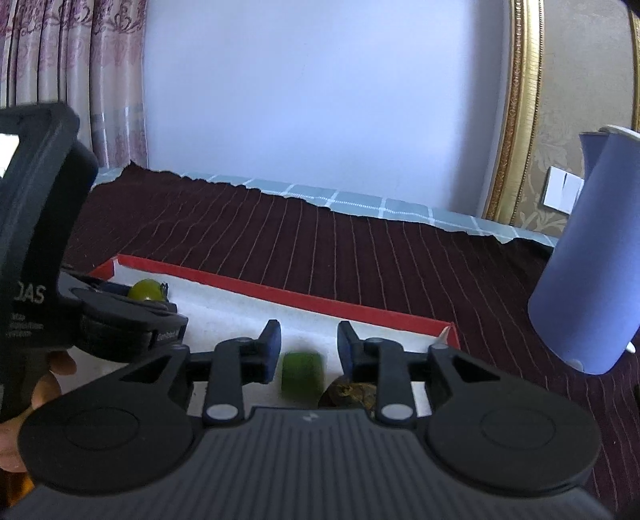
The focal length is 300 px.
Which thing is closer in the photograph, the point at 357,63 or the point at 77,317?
the point at 77,317

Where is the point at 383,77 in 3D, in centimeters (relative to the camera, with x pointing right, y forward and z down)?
(17.8, 62.6, -43.7)

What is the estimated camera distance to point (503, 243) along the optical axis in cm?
42.4

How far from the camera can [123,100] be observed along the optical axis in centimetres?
89.6

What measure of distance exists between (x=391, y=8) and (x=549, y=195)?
57.6cm

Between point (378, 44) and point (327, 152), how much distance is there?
330mm

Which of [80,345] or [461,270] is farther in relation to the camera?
[461,270]

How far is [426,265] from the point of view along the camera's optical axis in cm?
34.2

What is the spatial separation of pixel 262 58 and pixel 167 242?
2.147 feet

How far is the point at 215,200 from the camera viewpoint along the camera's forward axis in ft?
1.552

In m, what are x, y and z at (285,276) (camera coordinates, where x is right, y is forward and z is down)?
(-0.027, 0.308, 0.022)

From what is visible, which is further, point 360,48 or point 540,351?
point 360,48

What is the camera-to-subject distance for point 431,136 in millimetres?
651

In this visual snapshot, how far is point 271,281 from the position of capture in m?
0.299

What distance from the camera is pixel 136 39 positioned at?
2.587 feet

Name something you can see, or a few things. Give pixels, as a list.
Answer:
- blurred green fruit (301, 374)

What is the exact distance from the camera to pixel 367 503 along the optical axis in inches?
1.31

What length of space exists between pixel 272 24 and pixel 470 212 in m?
0.751
